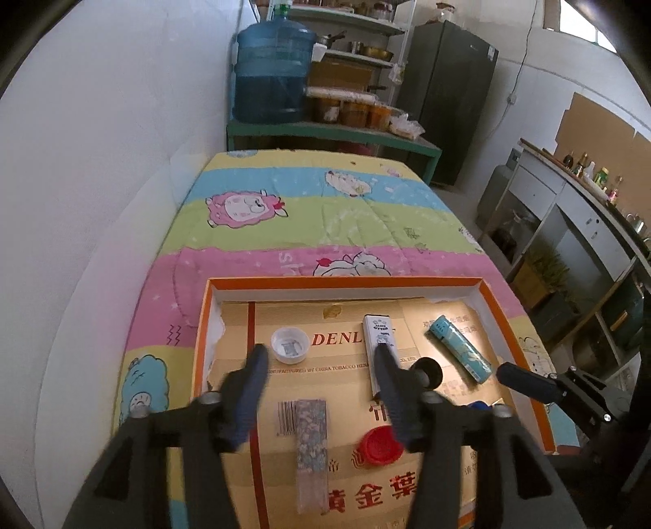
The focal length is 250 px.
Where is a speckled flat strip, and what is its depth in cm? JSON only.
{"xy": [311, 444], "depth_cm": 13.4}
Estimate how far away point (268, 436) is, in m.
0.148
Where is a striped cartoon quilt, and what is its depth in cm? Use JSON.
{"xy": [326, 212], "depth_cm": 35.5}
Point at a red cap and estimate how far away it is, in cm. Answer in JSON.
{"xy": [381, 448], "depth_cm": 14.6}
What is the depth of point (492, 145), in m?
1.503
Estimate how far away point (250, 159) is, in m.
0.477
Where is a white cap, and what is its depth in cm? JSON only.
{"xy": [290, 345], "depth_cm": 19.3}
